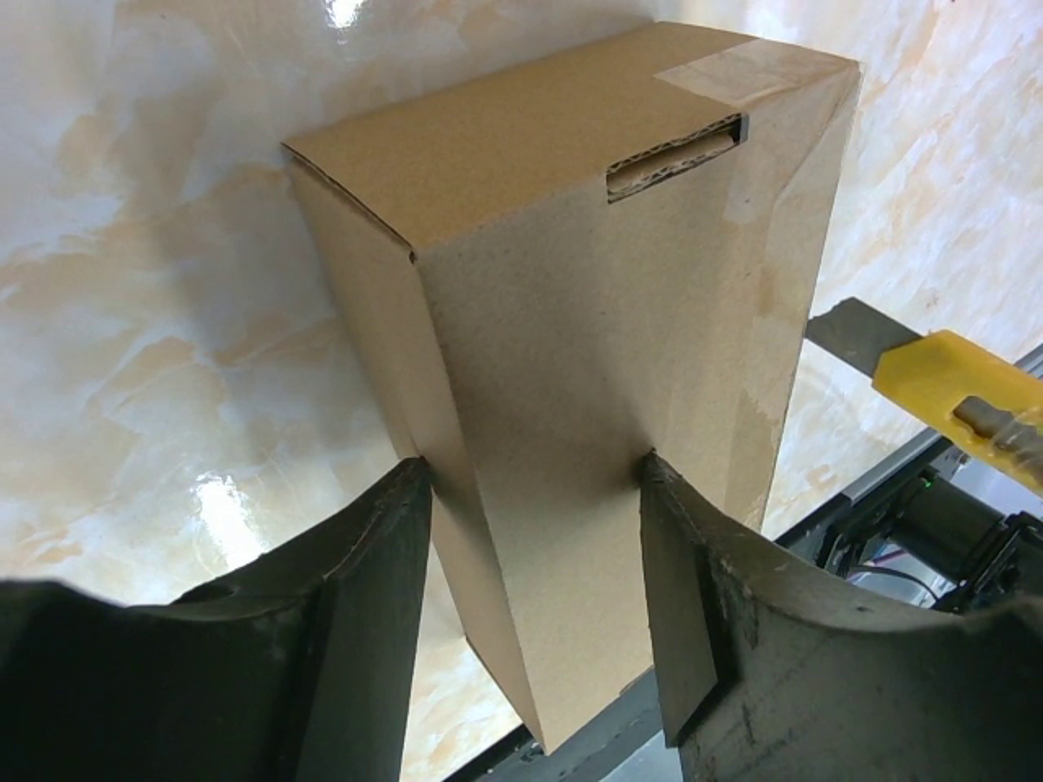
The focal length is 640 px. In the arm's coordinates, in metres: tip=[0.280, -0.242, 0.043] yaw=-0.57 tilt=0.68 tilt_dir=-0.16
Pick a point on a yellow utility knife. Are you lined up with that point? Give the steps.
Yellow utility knife: pixel (965, 391)
Going straight down, the gripper lands at: (534, 473)
Error right in the picture ≈ 0.073 m
Error up in the picture ≈ 0.023 m
Picture right, in the arm's axes = (cos(yaw), sin(yaw)) = (cos(-0.57), sin(-0.57)) = (0.842, -0.540)
Picture up, in the arm's axes = (-sin(yaw), cos(yaw)) = (0.540, 0.842)
Move = error right × picture right + error up × picture up = 0.073 × (0.842, -0.540) + 0.023 × (0.540, 0.842) = (0.074, -0.020) m
Goal = tip + move = (0.280, -0.242) + (0.074, -0.020) = (0.354, -0.262) m
Length of the move = √(0.074² + (-0.020)²) = 0.077 m
Lined up (within 0.02 m)? 0.077 ≥ 0.02, so no
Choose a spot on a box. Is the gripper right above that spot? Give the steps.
Box: pixel (571, 240)
Going straight down, the gripper lands at: (534, 473)
Error right in the picture ≈ -0.009 m (measured in the arm's xy plane; from this camera angle, the point appears right of the landing spot)
Error up in the picture ≈ 0.066 m
Picture right, in the arm's axes = (cos(yaw), sin(yaw)) = (cos(-0.57), sin(-0.57)) = (0.842, -0.540)
Picture up, in the arm's axes = (-sin(yaw), cos(yaw)) = (0.540, 0.842)
Move = error right × picture right + error up × picture up = -0.009 × (0.842, -0.540) + 0.066 × (0.540, 0.842) = (0.028, 0.060) m
Goal = tip + move = (0.280, -0.242) + (0.028, 0.060) = (0.308, -0.182) m
Length of the move = √(0.028² + 0.060²) = 0.066 m
Lined up (within 0.02 m)? 0.066 ≥ 0.02, so no
